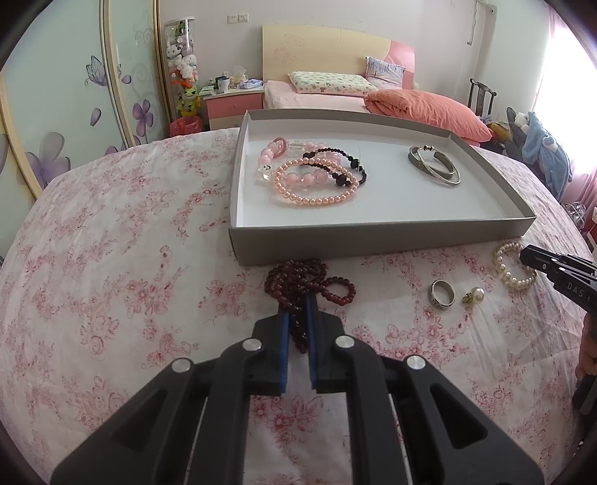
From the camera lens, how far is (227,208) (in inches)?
7.17

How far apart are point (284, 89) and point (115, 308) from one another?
5.975 feet

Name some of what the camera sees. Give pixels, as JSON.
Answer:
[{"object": "window", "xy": [561, 85]}, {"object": "wardrobe doors", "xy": [74, 93]}]

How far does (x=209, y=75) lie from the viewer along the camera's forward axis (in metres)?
1.508

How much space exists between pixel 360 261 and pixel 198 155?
21.5cm

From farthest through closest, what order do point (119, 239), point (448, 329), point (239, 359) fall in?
point (119, 239)
point (448, 329)
point (239, 359)

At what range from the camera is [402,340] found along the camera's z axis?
11.8 centimetres

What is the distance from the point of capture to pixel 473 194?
22.7 cm

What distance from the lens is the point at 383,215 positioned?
0.606ft

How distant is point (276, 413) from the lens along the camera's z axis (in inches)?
3.59

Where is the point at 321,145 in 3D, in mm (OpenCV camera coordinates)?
(25, -106, 234)

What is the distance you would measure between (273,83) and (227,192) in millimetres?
1879

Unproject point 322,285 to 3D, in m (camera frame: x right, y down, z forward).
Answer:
(0.014, 0.026, 0.135)

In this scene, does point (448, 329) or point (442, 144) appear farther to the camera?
point (442, 144)

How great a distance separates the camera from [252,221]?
0.562 feet

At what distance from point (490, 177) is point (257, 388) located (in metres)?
0.360

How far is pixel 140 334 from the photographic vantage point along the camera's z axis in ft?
0.357

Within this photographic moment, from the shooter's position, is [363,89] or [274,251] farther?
[363,89]
